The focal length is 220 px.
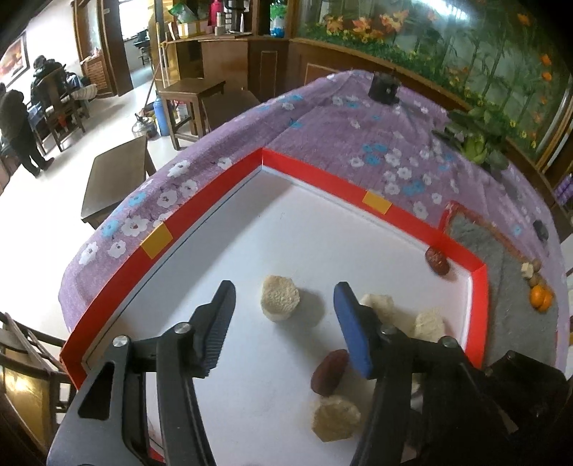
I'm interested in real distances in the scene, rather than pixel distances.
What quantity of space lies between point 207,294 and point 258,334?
4.5 centimetres

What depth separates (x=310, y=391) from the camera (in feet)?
0.364

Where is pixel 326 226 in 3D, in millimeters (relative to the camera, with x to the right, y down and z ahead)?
(37, -6, 189)

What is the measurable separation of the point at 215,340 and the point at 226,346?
0.055 m

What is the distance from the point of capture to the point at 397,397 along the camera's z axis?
0.044 m

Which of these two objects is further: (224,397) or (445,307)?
(445,307)

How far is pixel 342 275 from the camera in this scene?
0.533ft

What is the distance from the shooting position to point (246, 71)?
111.1 centimetres

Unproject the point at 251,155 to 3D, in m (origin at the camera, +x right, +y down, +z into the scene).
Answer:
(-0.031, -0.077, 0.203)

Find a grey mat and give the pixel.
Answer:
[515, 287]

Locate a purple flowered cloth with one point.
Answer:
[358, 136]

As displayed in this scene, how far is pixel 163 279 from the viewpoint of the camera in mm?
146

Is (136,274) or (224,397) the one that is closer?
(224,397)

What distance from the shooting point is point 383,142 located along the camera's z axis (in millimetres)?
291

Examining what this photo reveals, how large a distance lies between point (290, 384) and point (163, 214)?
177 millimetres

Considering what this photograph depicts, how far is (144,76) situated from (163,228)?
398.9 cm

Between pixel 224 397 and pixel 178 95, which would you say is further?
pixel 178 95

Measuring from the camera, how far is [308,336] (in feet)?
0.438

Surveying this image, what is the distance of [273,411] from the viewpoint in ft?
0.335
